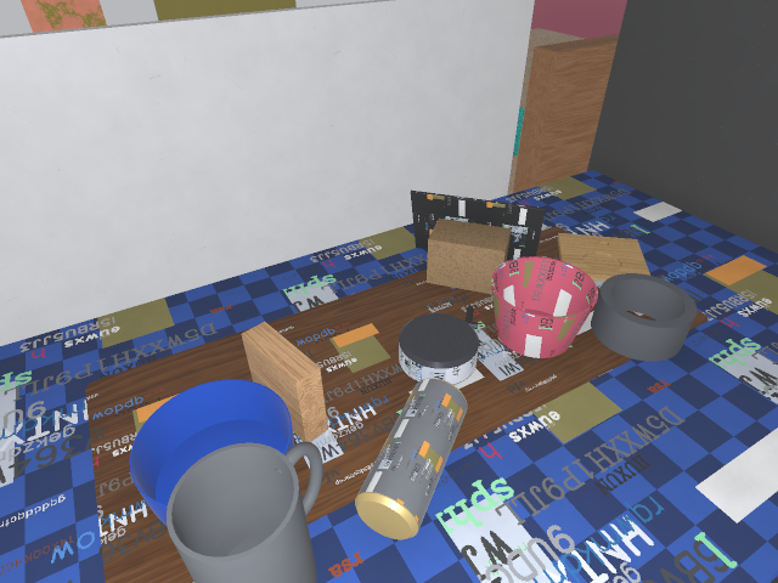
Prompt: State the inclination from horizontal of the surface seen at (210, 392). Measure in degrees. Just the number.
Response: 88

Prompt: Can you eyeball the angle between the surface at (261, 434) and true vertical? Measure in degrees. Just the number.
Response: 90

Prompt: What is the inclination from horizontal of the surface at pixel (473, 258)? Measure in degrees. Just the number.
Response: 90

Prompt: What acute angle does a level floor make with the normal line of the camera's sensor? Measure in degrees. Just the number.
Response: 37

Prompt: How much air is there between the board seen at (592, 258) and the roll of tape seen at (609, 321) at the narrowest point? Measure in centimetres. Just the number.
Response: 4.8

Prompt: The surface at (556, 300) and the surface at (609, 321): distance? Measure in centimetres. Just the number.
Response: 6.8

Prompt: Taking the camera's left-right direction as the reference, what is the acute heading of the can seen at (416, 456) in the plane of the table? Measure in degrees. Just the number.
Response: 66

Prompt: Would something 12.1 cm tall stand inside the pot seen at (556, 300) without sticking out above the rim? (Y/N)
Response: N

